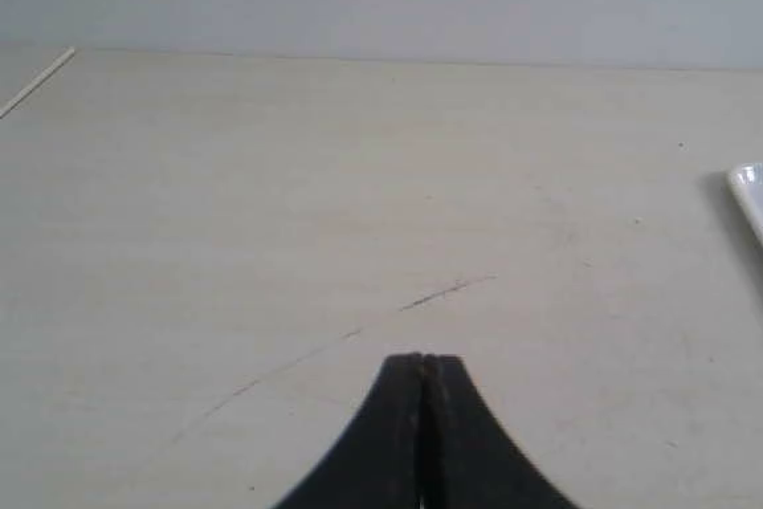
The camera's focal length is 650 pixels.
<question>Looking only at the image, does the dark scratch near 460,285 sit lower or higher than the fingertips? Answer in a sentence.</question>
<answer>The dark scratch near 460,285 is higher in the image.</answer>
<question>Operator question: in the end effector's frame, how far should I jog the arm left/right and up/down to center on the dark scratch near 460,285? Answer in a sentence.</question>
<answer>The sideways and vertical offset from the gripper's axis to the dark scratch near 460,285 is 2.2 cm to the right and 10.3 cm down.</answer>
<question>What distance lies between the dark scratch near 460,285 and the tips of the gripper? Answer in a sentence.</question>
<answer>The dark scratch near 460,285 lies roughly 28.6 cm from the fingertips.</answer>
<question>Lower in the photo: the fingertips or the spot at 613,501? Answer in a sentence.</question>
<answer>In the photo, the spot at 613,501 appears lower than the fingertips.</answer>
